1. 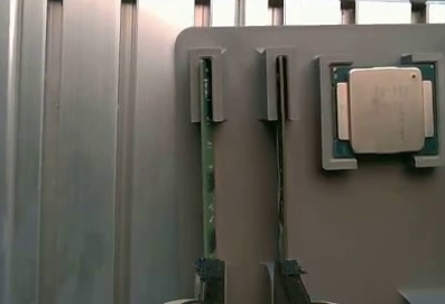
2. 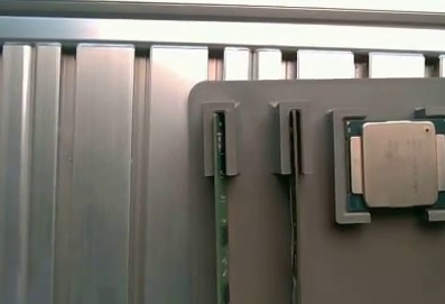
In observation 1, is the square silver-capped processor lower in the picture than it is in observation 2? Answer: no
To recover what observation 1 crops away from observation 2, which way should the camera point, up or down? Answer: up
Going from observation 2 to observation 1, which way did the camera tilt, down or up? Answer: down
